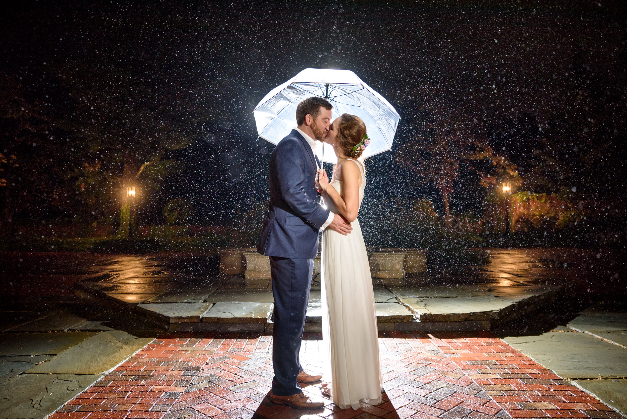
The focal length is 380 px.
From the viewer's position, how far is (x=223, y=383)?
114 inches

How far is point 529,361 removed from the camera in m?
3.39

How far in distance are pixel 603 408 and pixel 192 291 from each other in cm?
510

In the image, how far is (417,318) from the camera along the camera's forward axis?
4430 millimetres

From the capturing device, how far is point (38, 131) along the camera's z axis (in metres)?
18.1

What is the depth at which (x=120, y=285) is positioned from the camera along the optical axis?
6672mm

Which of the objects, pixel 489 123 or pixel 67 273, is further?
pixel 489 123

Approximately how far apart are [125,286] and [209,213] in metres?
17.5

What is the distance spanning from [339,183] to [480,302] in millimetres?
3365

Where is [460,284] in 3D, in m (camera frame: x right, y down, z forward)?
(2.55, 1.30, 6.56)

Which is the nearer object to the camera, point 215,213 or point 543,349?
point 543,349

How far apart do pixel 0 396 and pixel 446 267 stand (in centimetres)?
856

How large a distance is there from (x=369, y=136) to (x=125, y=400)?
119 inches

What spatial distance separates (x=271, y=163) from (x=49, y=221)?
24678mm

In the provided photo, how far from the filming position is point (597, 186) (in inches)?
671

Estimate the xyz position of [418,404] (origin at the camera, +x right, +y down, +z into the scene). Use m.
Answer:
(0.71, 1.32, 2.56)

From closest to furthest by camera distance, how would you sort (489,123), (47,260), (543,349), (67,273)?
(543,349), (67,273), (47,260), (489,123)

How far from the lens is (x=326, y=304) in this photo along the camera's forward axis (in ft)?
8.87

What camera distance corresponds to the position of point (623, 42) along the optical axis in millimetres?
13828

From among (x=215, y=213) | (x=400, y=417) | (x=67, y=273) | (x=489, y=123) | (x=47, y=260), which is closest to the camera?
(x=400, y=417)

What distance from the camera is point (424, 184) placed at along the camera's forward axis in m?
20.3

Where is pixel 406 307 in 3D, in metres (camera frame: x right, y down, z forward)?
(1.18, 1.24, 4.80)
